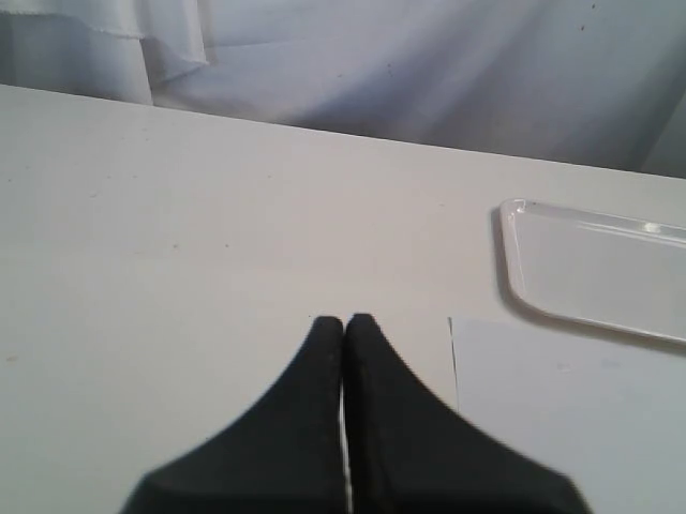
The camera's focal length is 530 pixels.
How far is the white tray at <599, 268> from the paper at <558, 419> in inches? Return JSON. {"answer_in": 8.7}
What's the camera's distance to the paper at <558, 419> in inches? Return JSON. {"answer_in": 13.8}
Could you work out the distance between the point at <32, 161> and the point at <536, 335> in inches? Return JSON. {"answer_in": 20.9}
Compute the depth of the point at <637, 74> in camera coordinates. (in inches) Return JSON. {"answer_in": 34.6}
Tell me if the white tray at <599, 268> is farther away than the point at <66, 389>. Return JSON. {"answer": true}
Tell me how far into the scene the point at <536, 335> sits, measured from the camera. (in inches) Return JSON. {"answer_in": 16.5}
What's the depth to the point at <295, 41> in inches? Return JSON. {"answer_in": 34.2}
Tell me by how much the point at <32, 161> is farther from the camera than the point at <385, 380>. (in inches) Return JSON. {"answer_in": 19.0}
